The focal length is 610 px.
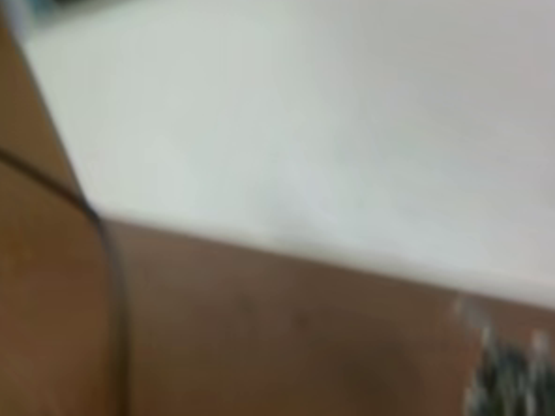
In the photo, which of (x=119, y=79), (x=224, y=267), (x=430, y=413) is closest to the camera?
(x=430, y=413)

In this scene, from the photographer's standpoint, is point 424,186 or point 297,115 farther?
point 297,115

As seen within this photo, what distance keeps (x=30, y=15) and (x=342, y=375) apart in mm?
818

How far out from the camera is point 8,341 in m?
0.772

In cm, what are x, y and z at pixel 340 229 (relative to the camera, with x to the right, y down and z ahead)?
(6.7, 2.4, 72.3)

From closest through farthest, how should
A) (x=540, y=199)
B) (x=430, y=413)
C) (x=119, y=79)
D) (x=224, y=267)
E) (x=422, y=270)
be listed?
1. (x=430, y=413)
2. (x=540, y=199)
3. (x=422, y=270)
4. (x=224, y=267)
5. (x=119, y=79)

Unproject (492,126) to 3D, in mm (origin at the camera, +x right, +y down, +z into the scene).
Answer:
(174, -69, 548)

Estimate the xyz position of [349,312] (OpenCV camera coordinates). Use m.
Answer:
(0.070, 0.107, 0.661)

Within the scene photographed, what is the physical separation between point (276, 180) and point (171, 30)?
0.746 ft

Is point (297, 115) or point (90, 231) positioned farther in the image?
point (90, 231)

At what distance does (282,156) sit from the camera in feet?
2.386

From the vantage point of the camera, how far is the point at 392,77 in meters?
0.583

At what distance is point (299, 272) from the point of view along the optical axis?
2.479 feet

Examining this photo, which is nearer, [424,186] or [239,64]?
[424,186]

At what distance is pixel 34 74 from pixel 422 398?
0.843 m

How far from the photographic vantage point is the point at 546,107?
514 millimetres

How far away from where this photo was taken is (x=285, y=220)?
0.777 metres

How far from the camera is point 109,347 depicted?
0.702 meters

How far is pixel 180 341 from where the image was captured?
68.1 centimetres

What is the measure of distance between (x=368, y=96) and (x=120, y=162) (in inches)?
19.90

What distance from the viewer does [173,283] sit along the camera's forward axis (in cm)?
80.8

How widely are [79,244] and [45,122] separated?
23.8 cm

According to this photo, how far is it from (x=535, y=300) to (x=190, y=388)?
1.073 ft
